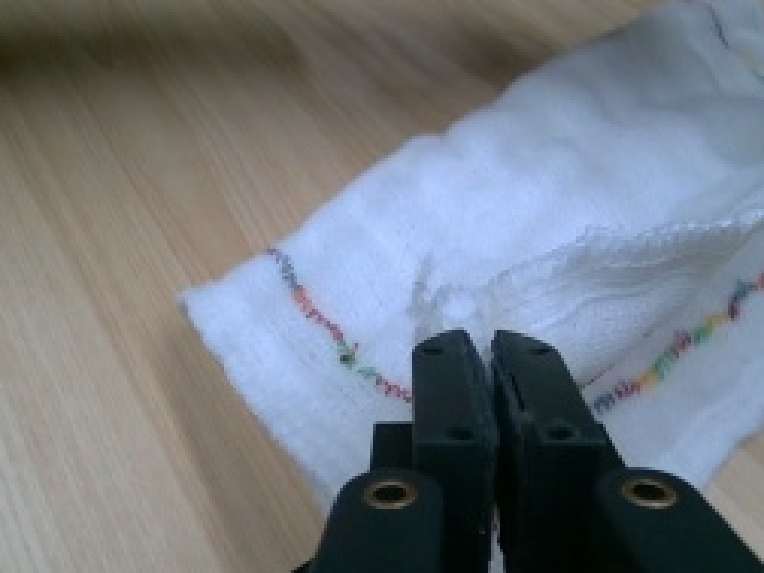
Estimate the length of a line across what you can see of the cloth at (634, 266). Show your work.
Actual size ≈ 14.0 cm
Edge pixels: (512, 86), (747, 432)
Size in pixels = √((747 − 512)² + (432 − 86)²) = 418 px
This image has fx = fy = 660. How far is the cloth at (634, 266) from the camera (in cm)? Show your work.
Depth = focal length × actual size / size in pixels = 660 × 14.0 / 418 = 22.1 cm
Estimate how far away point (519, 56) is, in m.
0.27
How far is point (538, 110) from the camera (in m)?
0.23
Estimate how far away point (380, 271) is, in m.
0.19
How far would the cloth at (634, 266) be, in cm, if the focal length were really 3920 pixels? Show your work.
Depth = focal length × actual size / size in pixels = 3920 × 14.0 / 418 = 131.3 cm
